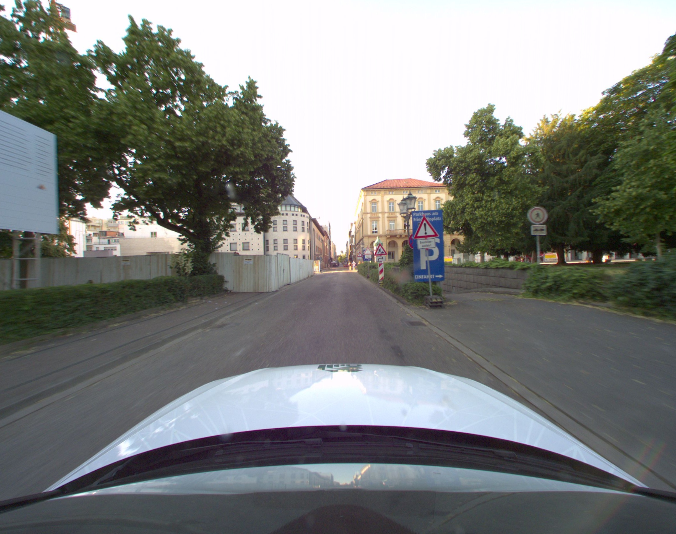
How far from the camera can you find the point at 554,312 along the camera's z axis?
21.7 ft

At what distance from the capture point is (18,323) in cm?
520

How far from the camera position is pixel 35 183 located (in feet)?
21.3

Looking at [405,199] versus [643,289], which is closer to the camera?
[643,289]

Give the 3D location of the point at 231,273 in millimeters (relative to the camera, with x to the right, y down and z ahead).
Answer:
(-5745, 345, 14457)

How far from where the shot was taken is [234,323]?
24.5 feet

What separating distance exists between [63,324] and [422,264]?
10098mm

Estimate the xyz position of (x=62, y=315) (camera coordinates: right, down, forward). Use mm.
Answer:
(-6177, 1077, 5991)

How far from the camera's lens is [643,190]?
14066mm

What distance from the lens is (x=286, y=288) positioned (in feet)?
56.5

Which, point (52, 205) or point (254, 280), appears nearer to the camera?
point (52, 205)

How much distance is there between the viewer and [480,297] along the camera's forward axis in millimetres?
10032

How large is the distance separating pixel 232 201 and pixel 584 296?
15.8m

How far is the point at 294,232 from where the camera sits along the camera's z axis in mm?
51870

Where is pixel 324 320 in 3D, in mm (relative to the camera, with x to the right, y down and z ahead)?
(-355, 1381, 7066)

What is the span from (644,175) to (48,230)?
26.2 m

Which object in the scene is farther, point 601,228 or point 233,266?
point 601,228

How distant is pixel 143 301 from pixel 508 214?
2216cm

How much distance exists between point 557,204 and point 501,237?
10.3 m

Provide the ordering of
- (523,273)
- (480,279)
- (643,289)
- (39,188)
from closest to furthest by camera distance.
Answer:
(643,289)
(39,188)
(523,273)
(480,279)

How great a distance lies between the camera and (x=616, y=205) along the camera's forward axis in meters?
15.5

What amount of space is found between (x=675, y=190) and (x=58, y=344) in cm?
2515

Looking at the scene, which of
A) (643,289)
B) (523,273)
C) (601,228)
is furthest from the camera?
(601,228)
